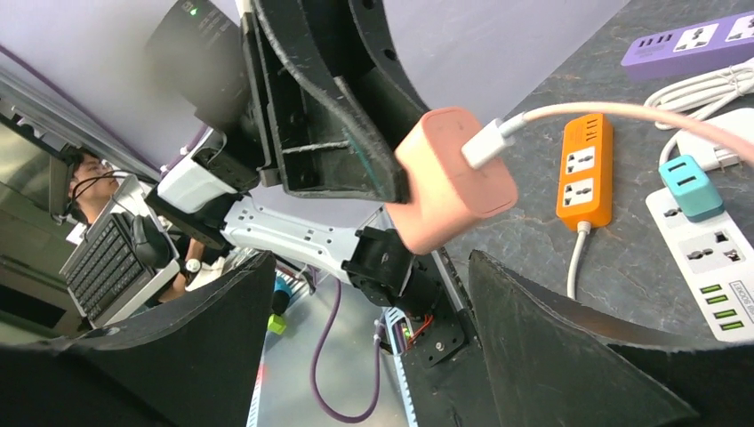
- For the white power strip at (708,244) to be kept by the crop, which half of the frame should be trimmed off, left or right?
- left
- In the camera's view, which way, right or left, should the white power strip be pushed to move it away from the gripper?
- right
